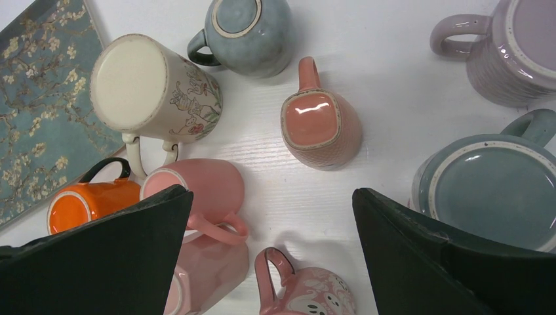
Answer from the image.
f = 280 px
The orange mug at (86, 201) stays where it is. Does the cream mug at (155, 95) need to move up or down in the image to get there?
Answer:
down
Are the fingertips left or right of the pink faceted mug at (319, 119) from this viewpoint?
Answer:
left
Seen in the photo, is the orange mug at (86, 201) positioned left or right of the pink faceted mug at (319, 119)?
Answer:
left
